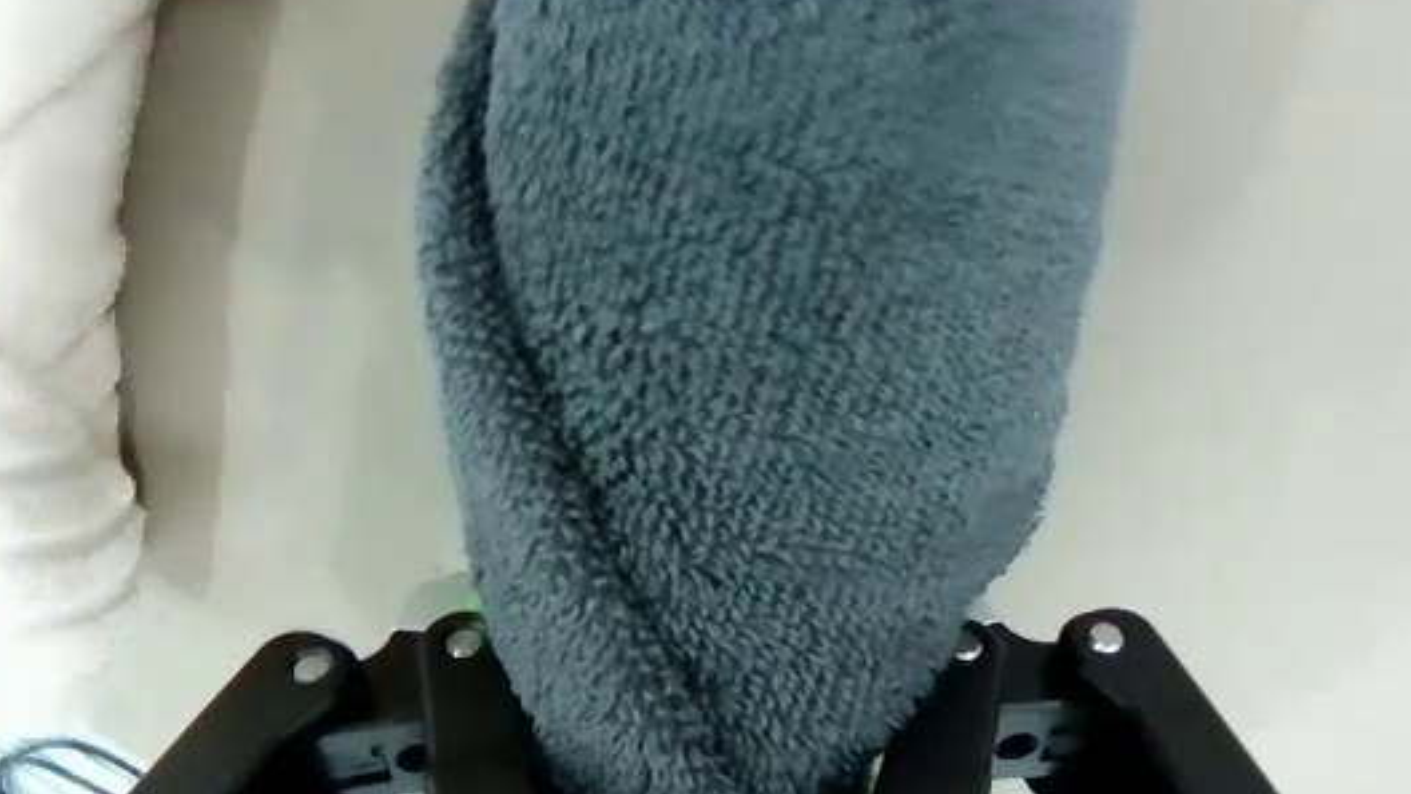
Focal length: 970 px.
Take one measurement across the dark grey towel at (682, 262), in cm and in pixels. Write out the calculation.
Actual span ≈ 7.3 cm
Opposite edges: (417, 221), (1077, 325)
Span in pixels = √((1077 - 417)² + (325 - 221)²) = 668 px
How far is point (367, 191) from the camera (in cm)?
18.0
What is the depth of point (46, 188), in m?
0.138
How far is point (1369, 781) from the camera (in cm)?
19.3
